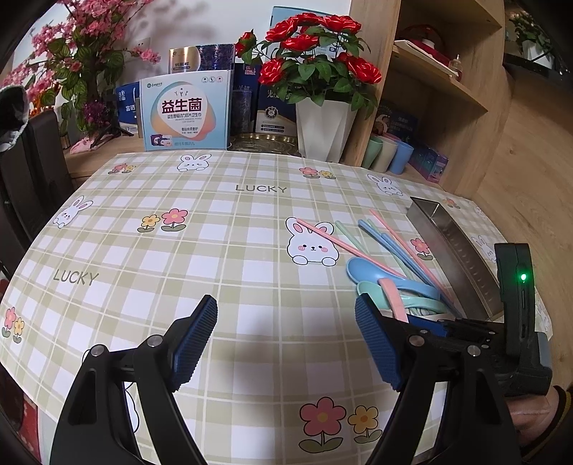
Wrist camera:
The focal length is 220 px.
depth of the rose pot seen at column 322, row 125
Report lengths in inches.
The rose pot seen at column 322, row 125 sits about 19.0 in away.
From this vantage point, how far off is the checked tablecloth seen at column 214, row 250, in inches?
About 10.6 in from the camera.
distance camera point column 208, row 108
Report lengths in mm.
The camera is 498 mm from point column 208, row 108.
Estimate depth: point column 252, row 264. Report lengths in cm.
It's 26.1 cm away.
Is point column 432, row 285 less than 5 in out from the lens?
No.
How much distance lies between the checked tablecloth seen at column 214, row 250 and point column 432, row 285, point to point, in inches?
Roughly 12.3 in.
